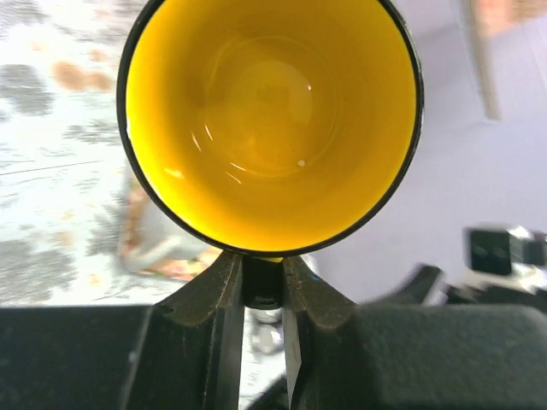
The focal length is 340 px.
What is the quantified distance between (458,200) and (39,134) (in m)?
0.71

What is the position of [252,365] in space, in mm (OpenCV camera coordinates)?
(-25, 271, 576)

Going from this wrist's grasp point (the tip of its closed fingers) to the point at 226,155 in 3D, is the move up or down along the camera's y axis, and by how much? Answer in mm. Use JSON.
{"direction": "up", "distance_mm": 43}

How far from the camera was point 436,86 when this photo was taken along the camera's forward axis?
66.4 centimetres

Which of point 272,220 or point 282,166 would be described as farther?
point 282,166

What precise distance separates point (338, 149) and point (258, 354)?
0.53 meters

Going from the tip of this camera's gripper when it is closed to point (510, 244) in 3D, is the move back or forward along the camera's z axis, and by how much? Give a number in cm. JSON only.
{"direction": "forward", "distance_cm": 12.2}

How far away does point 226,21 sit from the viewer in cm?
11.6

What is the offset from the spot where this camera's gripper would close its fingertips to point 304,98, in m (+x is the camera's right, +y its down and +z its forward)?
(0.019, -0.068, 0.003)

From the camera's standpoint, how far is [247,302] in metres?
0.13

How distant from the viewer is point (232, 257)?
11.8 cm

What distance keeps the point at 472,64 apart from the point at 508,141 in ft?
0.53

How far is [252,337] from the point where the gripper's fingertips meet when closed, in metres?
0.49

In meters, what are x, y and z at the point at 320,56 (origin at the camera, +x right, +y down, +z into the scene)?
(0.022, -0.061, 0.133)

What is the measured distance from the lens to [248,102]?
0.513 ft

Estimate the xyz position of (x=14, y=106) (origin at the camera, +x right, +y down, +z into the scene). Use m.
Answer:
(-0.273, -0.110, 0.358)

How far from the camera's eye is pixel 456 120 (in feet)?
2.14

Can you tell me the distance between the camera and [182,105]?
13.5 centimetres

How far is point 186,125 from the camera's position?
0.457ft

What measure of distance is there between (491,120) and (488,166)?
0.282 feet

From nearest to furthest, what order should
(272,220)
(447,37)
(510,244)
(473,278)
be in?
(272,220) → (510,244) → (473,278) → (447,37)

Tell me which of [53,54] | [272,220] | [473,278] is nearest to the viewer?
[272,220]

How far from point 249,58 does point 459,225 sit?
664 mm

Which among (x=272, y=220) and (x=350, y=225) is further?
(x=272, y=220)

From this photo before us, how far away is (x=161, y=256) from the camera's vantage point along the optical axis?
391mm

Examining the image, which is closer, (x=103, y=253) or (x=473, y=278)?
(x=473, y=278)

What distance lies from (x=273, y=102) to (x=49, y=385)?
0.471 feet
